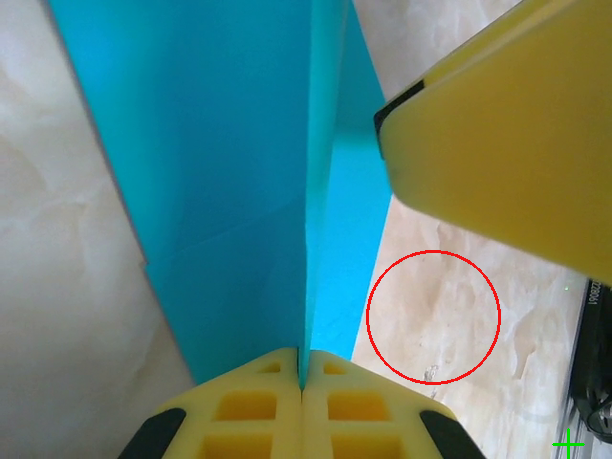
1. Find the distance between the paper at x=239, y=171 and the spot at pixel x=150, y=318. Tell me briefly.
Straight line: 4.2 centimetres.
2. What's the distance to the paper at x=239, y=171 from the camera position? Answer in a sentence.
It's 9.9 centimetres away.
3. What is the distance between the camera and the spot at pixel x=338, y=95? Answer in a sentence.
Its depth is about 12.8 centimetres.
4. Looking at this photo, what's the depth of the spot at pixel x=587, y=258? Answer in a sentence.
The camera is 4.3 centimetres from the spot at pixel x=587, y=258.
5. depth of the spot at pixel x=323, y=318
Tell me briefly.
Approximately 11.7 centimetres.
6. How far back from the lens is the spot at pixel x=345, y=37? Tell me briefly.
Maybe 13.3 centimetres.
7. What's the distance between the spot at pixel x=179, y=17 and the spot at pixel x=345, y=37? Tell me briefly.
Roughly 6.4 centimetres in a straight line.
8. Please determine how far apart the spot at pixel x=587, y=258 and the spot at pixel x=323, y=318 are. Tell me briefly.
About 8.2 centimetres apart.
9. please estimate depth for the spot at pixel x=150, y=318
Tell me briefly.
Close to 8.4 centimetres.
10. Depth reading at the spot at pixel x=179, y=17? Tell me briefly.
9.2 centimetres.
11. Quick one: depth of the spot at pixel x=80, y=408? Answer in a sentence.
The spot at pixel x=80, y=408 sits about 7.4 centimetres away.
